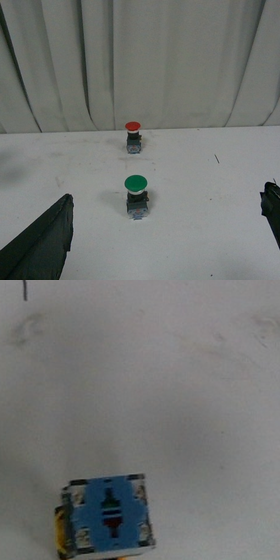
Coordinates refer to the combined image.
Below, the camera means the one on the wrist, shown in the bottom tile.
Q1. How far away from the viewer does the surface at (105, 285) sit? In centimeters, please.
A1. From the viewpoint of this photo, the surface at (105, 285) is 33.8 cm away.

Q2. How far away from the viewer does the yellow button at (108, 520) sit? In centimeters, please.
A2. From the viewpoint of this photo, the yellow button at (108, 520) is 19.8 cm away.

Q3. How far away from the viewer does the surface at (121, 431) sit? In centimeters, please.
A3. From the viewpoint of this photo, the surface at (121, 431) is 29.7 cm away.

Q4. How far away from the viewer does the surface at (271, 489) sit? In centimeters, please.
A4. From the viewpoint of this photo, the surface at (271, 489) is 30.1 cm away.

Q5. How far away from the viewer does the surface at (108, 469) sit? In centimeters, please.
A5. From the viewpoint of this photo, the surface at (108, 469) is 28.5 cm away.

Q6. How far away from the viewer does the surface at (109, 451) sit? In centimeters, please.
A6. From the viewpoint of this photo, the surface at (109, 451) is 29.0 cm away.

